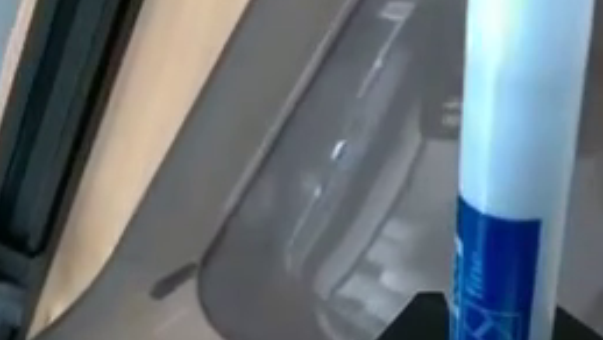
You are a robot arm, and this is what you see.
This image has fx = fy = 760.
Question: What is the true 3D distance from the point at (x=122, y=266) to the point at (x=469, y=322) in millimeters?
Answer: 172 millimeters

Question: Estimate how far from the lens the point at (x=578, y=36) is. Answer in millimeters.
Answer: 61 millimeters

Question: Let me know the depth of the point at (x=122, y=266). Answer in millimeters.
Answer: 230 millimeters

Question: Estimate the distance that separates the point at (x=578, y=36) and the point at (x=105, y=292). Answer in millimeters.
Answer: 193 millimeters

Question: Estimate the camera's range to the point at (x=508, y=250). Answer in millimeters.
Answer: 68 millimeters

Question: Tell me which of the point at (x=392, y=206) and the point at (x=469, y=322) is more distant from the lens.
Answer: the point at (x=392, y=206)

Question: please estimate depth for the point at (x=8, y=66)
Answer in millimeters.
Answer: 247 millimeters

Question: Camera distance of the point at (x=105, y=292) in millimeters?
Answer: 231 millimeters

